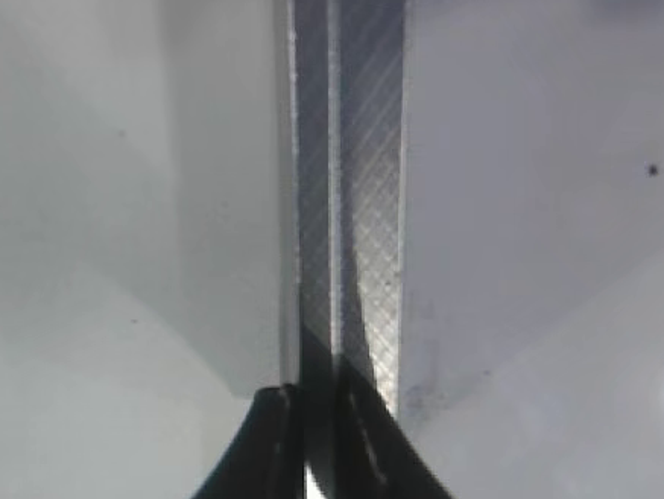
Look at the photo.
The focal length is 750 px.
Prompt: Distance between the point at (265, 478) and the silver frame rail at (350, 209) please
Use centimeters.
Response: About 4.0 cm, straight-line.

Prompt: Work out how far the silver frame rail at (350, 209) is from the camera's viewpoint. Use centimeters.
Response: Looks like 10.8 cm.

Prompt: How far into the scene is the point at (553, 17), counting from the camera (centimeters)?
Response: It's roughly 10.4 cm from the lens.

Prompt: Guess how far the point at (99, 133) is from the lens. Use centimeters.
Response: Somewhere near 10.3 cm.

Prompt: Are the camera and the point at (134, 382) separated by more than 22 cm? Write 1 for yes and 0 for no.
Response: 0

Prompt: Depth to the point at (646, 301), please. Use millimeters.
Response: It's 125 mm away.

